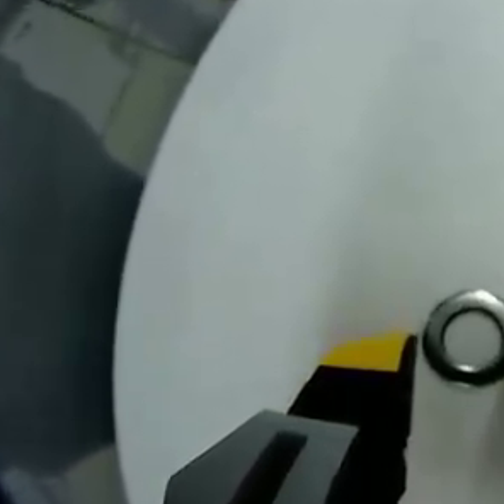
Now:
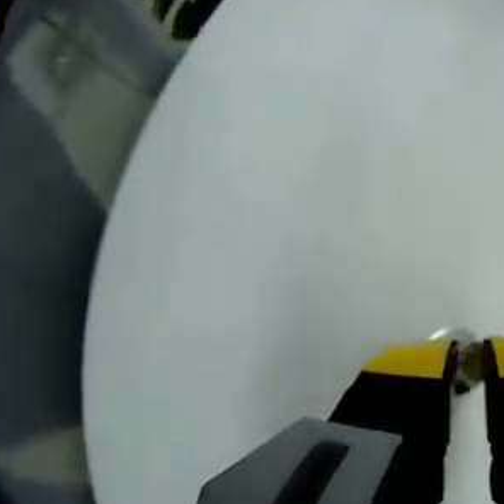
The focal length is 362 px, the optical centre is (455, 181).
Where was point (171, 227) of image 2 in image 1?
[199, 265]
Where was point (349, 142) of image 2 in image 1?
[471, 138]
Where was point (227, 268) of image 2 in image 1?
[279, 338]
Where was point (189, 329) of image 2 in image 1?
[231, 411]
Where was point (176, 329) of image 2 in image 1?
[214, 407]
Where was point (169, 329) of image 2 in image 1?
[205, 405]
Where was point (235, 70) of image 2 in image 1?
[292, 28]
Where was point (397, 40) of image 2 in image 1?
out of view
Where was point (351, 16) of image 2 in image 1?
out of view
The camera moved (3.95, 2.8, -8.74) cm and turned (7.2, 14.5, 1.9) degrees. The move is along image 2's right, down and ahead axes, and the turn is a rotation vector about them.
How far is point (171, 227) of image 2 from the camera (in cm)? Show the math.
Same point in image 1: (199, 265)
Lens distortion: too large to triangulate
Estimated depth ~ 18.2 cm
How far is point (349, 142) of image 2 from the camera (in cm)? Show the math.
Same point in image 1: (471, 138)
Lens distortion: small
With the camera's turn undone = (471, 138) rotated by (-7.2, -14.5, -1.9) degrees = (378, 185)
Shift in y = 185 - 142 = 43 px
Pixels from centre = 185 - 181 = 4 px
Depth = (focal length * move down - pixels from centre * move ahead) / shift = (362 * 2.8 - 4 * (-8.74)) / 43 = (1013.6 - (-34.96)) / 43 = 1048.56 / 43 = 24.4 cm
